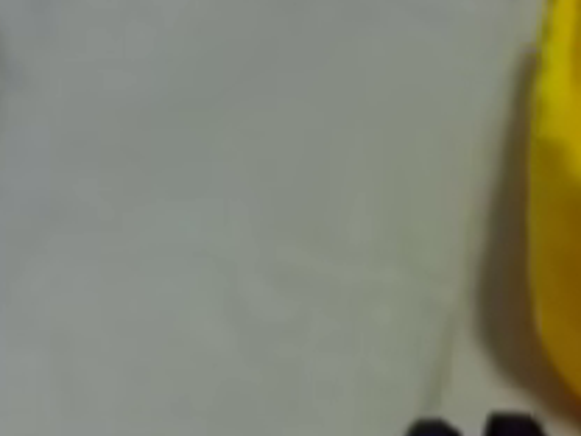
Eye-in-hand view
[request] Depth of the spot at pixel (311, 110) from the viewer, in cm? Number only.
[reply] 42.3
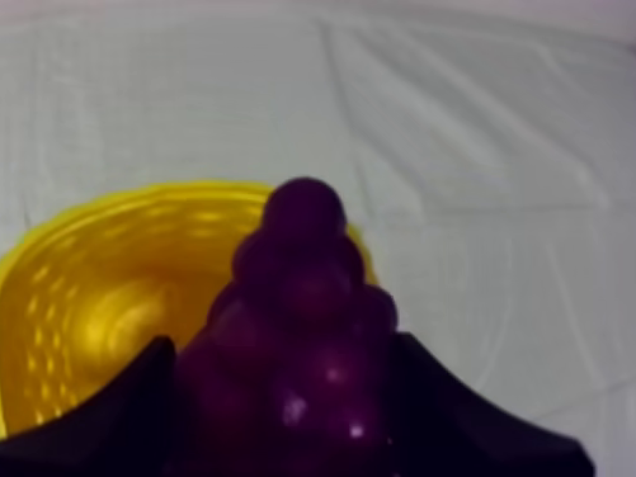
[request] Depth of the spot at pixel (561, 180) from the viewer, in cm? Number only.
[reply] 40.8
